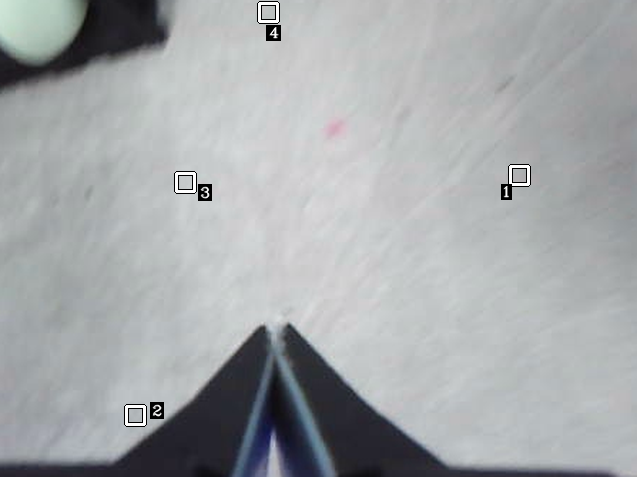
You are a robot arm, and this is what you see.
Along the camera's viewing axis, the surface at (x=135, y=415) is 35.2 centimeters out.
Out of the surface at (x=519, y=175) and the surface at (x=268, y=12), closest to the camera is the surface at (x=519, y=175).
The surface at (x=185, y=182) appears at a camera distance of 37.2 centimeters.
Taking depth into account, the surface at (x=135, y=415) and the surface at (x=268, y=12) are 24.4 centimeters apart.
